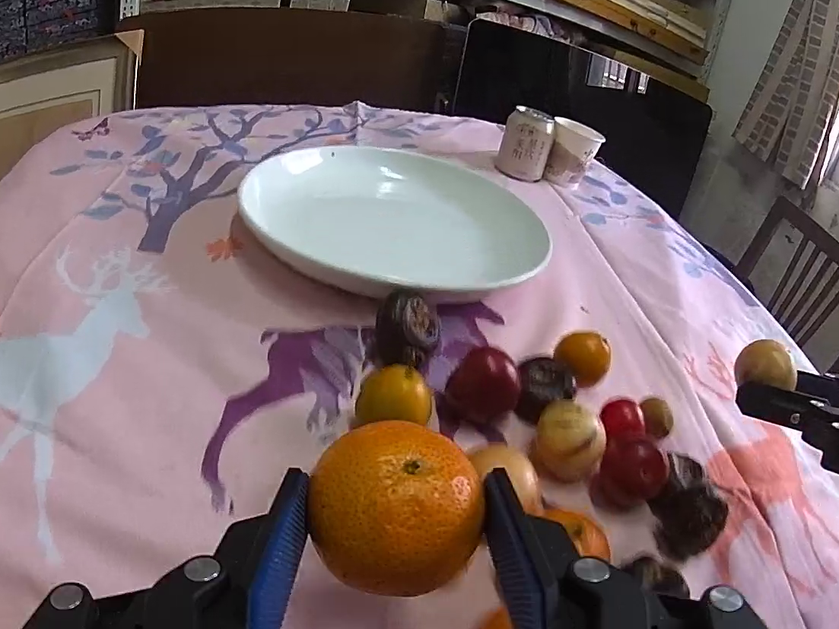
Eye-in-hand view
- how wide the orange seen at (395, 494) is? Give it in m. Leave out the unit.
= 0.041
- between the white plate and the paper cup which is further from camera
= paper cup
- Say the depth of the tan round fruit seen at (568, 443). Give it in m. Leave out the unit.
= 0.220
